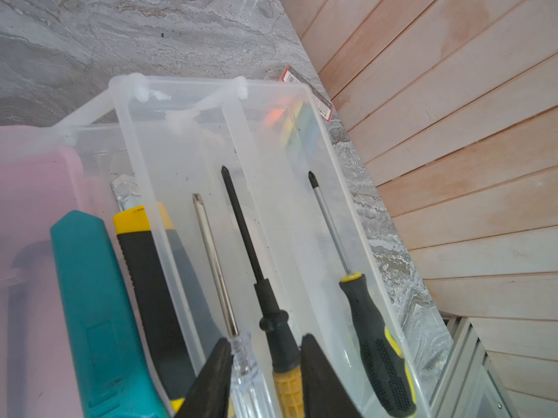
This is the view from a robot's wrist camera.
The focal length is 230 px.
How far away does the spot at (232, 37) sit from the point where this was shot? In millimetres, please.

approximately 328 millimetres

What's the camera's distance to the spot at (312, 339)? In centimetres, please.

approximately 8.9 centimetres

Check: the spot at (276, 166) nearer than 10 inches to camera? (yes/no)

yes

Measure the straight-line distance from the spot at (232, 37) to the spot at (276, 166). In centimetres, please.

approximately 26.6 centimetres

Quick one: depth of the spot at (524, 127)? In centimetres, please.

approximately 32.5 centimetres

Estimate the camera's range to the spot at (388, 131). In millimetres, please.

approximately 437 millimetres

